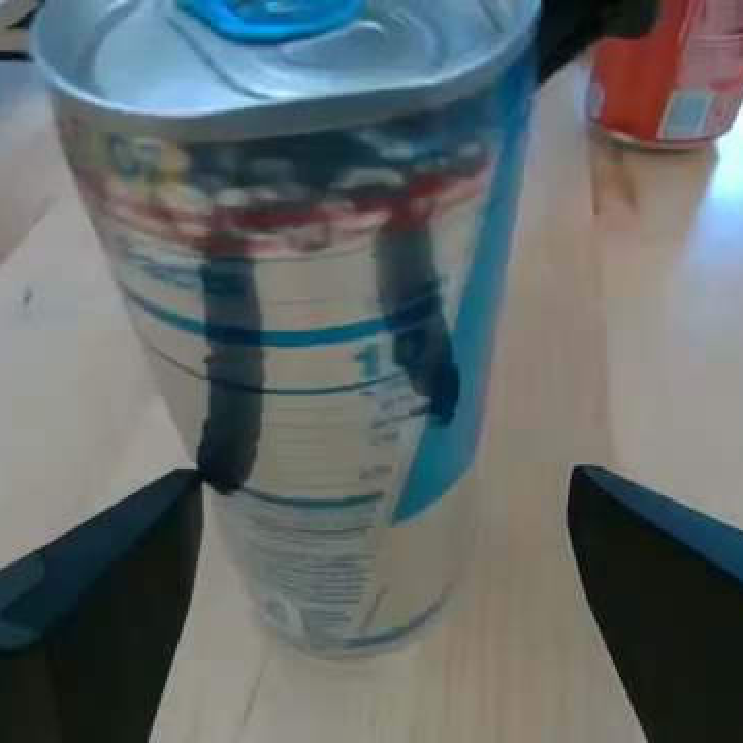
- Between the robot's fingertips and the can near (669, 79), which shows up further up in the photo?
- the can near (669, 79)
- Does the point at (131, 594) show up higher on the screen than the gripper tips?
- no
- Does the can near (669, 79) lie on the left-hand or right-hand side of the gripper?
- right
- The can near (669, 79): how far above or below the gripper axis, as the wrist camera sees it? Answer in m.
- up 0.078 m
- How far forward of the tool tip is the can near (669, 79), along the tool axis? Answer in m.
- 0.205 m
